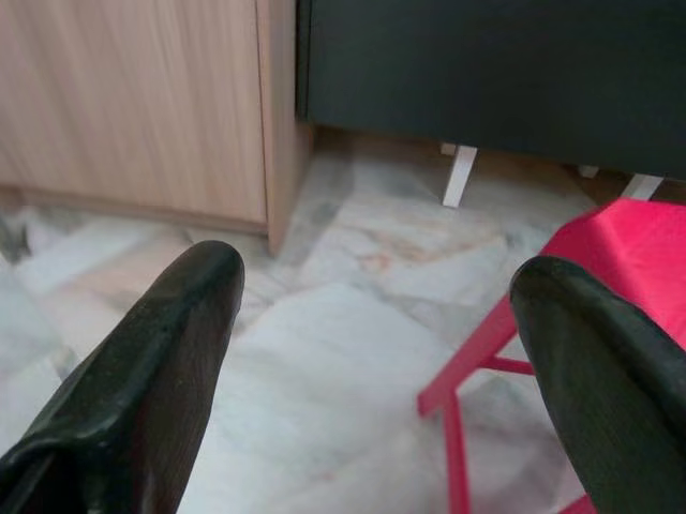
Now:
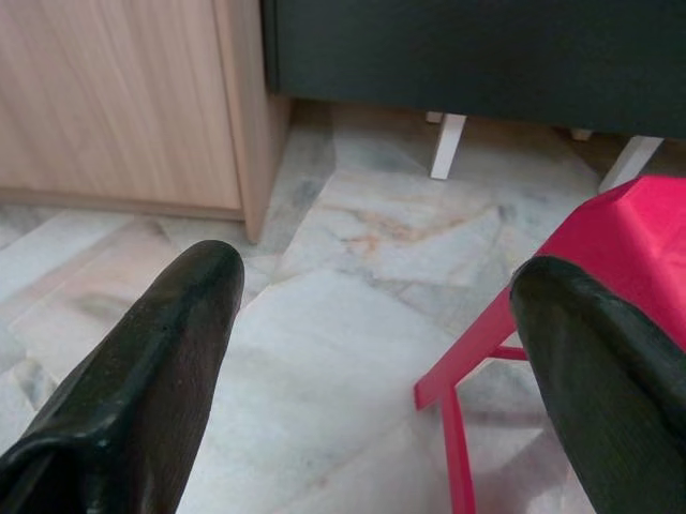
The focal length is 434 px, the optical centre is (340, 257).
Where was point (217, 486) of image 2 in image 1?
[229, 474]
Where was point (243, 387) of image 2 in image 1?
[258, 385]
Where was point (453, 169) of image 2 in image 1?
[464, 198]
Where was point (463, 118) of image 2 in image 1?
[475, 150]
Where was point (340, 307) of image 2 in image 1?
[351, 319]
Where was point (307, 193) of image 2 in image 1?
[325, 213]
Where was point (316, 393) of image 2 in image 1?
[326, 395]
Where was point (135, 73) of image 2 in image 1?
[184, 96]
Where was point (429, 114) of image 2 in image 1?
[443, 145]
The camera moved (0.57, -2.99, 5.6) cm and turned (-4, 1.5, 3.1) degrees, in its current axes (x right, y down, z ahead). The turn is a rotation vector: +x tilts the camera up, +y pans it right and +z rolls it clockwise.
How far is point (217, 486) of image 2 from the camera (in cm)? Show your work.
Match in image 1: (229, 474)
Lens distortion: small
With the camera's turn undone = (229, 474) rotated by (4, -1.5, -3.1) degrees = (231, 444)
Disparity in y = 444 − 486 = -42 px
Pixels from centre = 444 − 257 = 187 px
Depth = (focal length × move down − pixels from centre × move ahead) / disparity = (434 × (-2.99) − 187 × 5.6) / (-42) = (-1297.66 − 1047.2) / (-42) = -2344.86 / (-42) = 55.8 cm
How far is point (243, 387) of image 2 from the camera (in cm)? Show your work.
Match in image 1: (258, 385)
Lens distortion: small
With the camera's turn undone = (258, 385) rotated by (4, -1.5, -3.1) degrees = (254, 358)
Disparity in y = 358 − 387 = -29 px
Pixels from centre = 358 − 257 = 101 px
Depth = (focal length × move down − pixels from centre × move ahead) / disparity = (434 × (-2.99) − 101 × 5.6) / (-29) = (-1297.66 − 565.6) / (-29) = -1863.26 / (-29) = 64.3 cm
